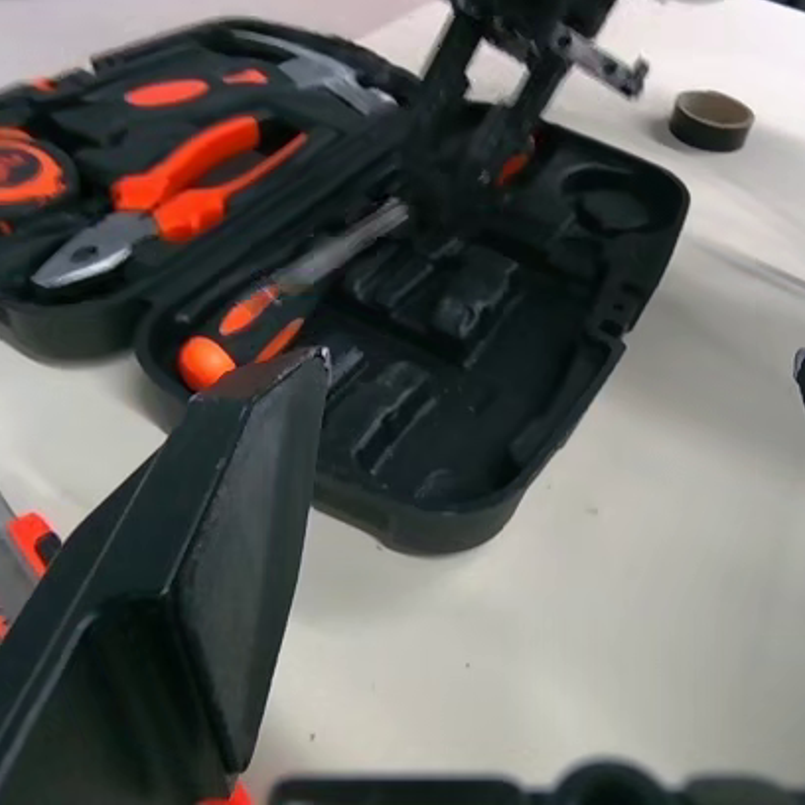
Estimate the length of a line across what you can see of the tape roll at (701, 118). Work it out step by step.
True size ≈ 4.3 cm
Edge pixels: (674, 110), (746, 131)
Size in the image = sqrt((746 - 674)^2 + (131 - 110)^2) = 75 px
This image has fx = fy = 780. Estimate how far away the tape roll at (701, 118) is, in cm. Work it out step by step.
Distance from the camera = focal length * true size / size in the image = 780 * 4.3 / 75 = 44.7 cm
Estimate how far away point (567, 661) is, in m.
0.207
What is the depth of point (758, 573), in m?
0.238
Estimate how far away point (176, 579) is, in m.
0.059
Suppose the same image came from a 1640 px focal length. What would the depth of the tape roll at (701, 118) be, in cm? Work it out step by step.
Distance from the camera = focal length * true size / size in the image = 1640 * 4.3 / 75 = 94.0 cm
